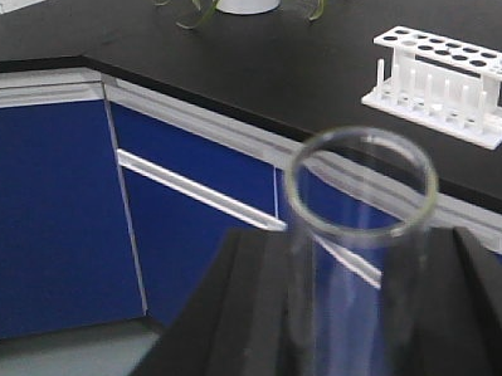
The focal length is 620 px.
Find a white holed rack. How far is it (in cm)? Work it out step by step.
Position in the image: (442, 86)
Opposite edges: (434, 128), (458, 41)
Size in pixels = √((458 − 434)² + (128 − 41)²) = 90 px
Physical size ≈ 13.2 cm
Distance from the camera = focal length × physical size ÷ size in pixels = 620 × 13.2 ÷ 90 = 90.9 cm
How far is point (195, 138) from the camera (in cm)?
106.4
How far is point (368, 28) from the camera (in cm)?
120.4
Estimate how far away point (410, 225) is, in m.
0.086
